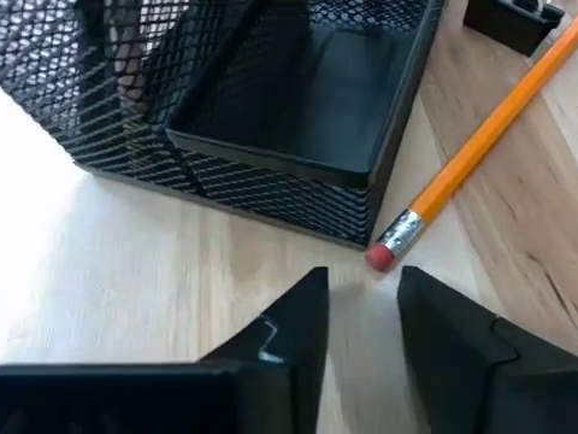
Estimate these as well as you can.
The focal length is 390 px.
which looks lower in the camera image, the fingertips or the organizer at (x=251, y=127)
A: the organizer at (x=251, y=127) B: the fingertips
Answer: B: the fingertips
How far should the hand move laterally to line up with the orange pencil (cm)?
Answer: right: 1.1 centimeters
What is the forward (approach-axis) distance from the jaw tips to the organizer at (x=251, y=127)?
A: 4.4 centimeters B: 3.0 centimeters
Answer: B: 3.0 centimeters
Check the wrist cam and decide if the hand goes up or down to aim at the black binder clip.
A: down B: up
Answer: B: up
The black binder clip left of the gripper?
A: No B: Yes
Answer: A: No
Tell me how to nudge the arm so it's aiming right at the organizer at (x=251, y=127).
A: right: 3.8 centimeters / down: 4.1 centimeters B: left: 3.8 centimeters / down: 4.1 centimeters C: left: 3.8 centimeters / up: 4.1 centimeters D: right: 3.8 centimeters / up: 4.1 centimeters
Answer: C: left: 3.8 centimeters / up: 4.1 centimeters
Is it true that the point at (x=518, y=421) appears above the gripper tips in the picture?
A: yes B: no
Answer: B: no
